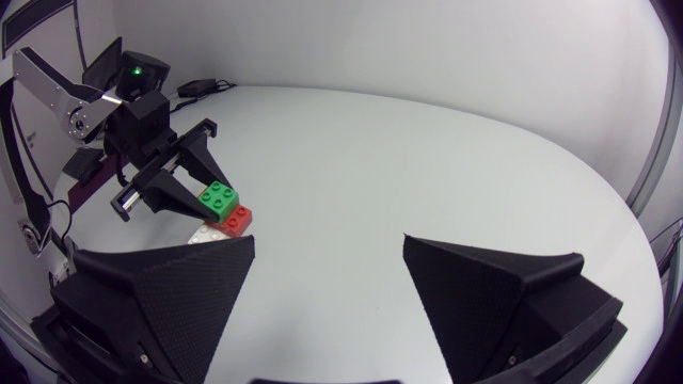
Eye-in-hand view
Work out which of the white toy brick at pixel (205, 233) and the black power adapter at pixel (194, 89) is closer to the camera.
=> the white toy brick
